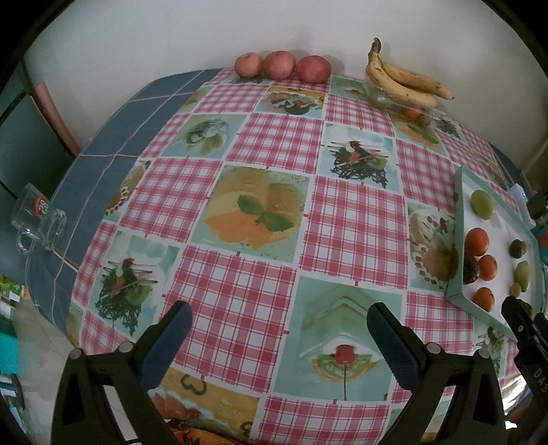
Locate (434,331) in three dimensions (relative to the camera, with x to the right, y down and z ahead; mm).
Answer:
(175, 102, 169)

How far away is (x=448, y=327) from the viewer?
168 mm

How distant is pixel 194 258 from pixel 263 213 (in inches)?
3.54

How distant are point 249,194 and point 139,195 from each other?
0.16 metres

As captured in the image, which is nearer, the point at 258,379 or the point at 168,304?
the point at 258,379

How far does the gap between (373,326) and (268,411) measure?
0.445ft

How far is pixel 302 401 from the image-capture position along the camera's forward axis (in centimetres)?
14.8

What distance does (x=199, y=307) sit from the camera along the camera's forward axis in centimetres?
18.7

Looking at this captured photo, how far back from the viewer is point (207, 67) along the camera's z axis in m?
0.44

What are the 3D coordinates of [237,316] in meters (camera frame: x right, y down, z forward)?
(-0.038, 0.071, 0.185)

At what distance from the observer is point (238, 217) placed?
0.755ft

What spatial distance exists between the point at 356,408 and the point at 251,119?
1.349 feet

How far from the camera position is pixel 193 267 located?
0.676ft

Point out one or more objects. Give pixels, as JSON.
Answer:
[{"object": "glass mug", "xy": [36, 219]}, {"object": "tray", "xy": [459, 240]}]

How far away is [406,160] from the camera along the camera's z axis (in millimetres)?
269

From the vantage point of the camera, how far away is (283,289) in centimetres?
19.6

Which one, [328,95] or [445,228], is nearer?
[445,228]

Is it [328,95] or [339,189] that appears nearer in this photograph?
[339,189]
